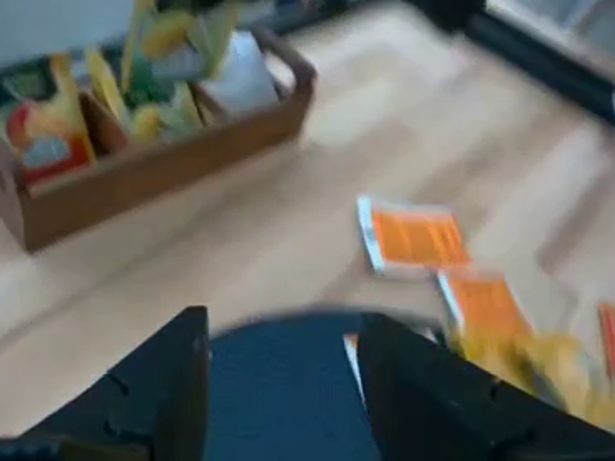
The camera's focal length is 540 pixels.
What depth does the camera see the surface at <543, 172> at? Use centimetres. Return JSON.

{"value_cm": 53.6}

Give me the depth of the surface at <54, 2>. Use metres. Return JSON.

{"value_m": 2.037}

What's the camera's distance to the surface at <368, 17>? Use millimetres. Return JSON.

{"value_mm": 651}

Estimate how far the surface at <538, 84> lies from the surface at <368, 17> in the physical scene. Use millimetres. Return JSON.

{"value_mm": 210}

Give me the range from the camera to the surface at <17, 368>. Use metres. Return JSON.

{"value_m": 0.266}

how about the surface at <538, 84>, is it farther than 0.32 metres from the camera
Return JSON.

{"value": true}

